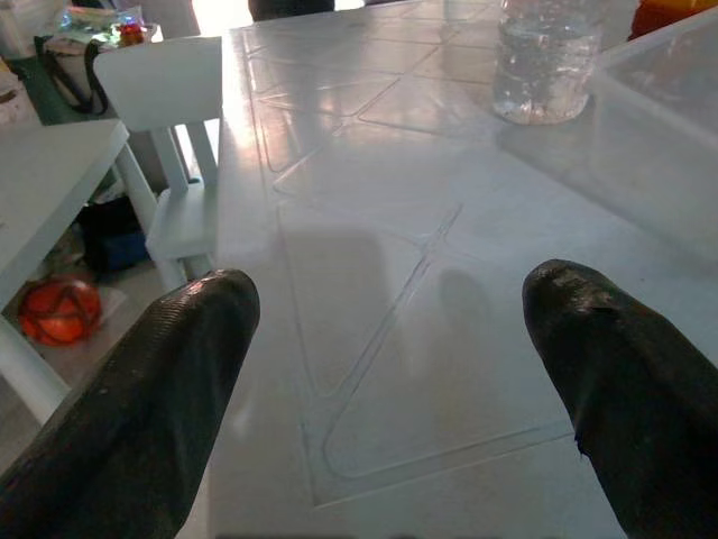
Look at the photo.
What's the z-distance of the surface at (352,286) from the camera in cm?

Around 18.9 centimetres.

What's the z-distance of the surface at (190,308) from the camera in cm?

Around 7.9 centimetres.

What's the z-distance of the surface at (29,402) from the camera in cm?

Around 73.1 centimetres.

What's the z-distance of the surface at (362,97) from the camera in cm?

Around 37.2 centimetres.

What's the z-distance of the surface at (438,432) from the camera in cm?

Around 13.5 centimetres.

What's the z-distance of the surface at (266,220) from the camera in cm?

Around 23.5 centimetres.

The surface at (266,155) is how far from the camera in cm?

Around 30.0 centimetres.

